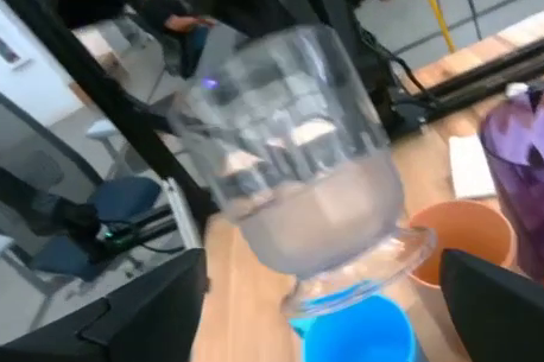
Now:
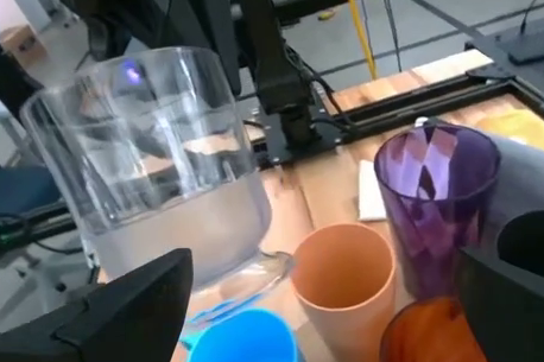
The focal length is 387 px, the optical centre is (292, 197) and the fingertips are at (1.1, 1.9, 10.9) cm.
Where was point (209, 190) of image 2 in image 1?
[349, 163]
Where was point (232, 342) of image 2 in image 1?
[345, 327]
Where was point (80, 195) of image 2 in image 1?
[227, 184]
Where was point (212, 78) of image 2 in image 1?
[334, 53]
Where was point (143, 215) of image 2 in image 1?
[286, 194]
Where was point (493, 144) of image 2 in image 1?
out of view
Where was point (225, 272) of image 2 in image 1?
[364, 249]
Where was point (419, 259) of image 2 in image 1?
[537, 233]
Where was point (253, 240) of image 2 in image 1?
[392, 214]
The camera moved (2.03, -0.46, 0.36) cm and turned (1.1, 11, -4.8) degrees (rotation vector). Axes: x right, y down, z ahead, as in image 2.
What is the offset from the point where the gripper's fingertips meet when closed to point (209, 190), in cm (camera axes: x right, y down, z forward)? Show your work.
Match in image 1: (349, 163)
Lens distortion: small
Corrected for the turn = (349, 163) rotated by (-1.1, -11, 4.8) degrees = (277, 173)
Disparity in x = 277 − 209 = 68 px
Pixels from centre = 277 − 292 = -15 px
Depth = (focal length × move right − pixels from centre × move ahead) / disparity = (387 × 2.03 − (-15) × 0.36) / 68 = (785.61 − (-5.4)) / 68 = 791.01 / 68 = 11.6 cm
Right of the camera = (x − centre x) × depth / focal length = (209 − 292) × 11.6 / 387 = -2.5 cm
Down from the camera = (y − centre y) × depth / focal length = (190 − 197) × 11.6 / 387 = -0.2 cm
From the fingertips = (right, down, depth) − fingertips = (-2.5, -0.2, 11.6) − (1.1, 1.9, 10.9) = (-3.6, -2.1, 0.7) cm
Between the fingers? maybe
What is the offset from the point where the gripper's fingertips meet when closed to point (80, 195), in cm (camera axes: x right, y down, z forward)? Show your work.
Match in image 1: (227, 184)
Lens distortion: small
Corrected for the turn = (227, 184) rotated by (-1.1, -11, 4.8) degrees = (148, 182)
Disparity in x = 148 − 80 = 68 px
Pixels from centre = 148 − 292 = -144 px
Depth = (focal length × move right − pixels from centre × move ahead) / disparity = (387 × 2.03 − (-144) × 0.36) / 68 = (785.61 − (-51.84)) / 68 = 837.45 / 68 = 12.3 cm
Right of the camera = (x − centre x) × depth / focal length = (80 − 292) × 12.3 / 387 = -6.7 cm
Down from the camera = (y − centre y) × depth / focal length = (195 − 197) × 12.3 / 387 = -0.1 cm
From the fingertips = (right, down, depth) − fingertips = (-6.7, -0.1, 12.3) − (1.1, 1.9, 10.9) = (-7.8, -2.0, 1.4) cm
Between the fingers? no
